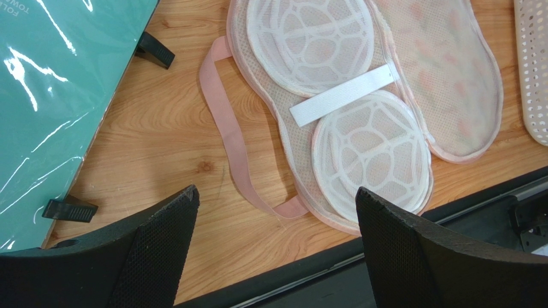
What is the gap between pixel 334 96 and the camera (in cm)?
29.7

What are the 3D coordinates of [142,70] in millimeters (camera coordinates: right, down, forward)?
(-124, -79, 253)

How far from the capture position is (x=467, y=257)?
61 millimetres

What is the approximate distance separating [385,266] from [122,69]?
22.8 cm

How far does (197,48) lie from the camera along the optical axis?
27.1 cm

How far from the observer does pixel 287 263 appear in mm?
288

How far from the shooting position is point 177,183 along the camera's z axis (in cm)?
25.6

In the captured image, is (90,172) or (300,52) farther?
(300,52)

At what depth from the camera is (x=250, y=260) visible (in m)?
0.274

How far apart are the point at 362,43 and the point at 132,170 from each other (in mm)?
274

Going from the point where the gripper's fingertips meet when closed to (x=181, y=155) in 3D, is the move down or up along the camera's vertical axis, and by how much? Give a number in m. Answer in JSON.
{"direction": "up", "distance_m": 0.021}

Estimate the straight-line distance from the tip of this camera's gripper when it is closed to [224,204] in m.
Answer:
0.133

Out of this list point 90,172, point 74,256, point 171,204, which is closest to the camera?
point 74,256

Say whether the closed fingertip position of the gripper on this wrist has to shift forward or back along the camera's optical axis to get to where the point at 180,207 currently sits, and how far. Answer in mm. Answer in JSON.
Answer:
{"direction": "back", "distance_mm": 28}

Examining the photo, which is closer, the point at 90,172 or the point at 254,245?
the point at 90,172

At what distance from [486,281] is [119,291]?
0.089 meters

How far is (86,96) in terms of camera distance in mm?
204

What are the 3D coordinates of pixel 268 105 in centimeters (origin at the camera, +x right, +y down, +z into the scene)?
(-1.0, -5.3, 28.6)

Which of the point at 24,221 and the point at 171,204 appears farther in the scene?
the point at 24,221

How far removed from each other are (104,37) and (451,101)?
40.3 cm

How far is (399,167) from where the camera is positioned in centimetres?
32.0

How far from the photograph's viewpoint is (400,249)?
9.4cm

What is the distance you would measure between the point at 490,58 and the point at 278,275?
0.424m

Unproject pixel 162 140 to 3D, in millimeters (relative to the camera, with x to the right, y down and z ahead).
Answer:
(-106, -15, 255)

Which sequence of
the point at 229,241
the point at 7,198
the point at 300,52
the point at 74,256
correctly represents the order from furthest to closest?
the point at 300,52 → the point at 229,241 → the point at 7,198 → the point at 74,256

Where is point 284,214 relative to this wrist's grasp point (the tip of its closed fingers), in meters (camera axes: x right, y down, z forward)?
(0.008, 0.041, 0.139)

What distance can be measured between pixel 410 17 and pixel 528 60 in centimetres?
19.6
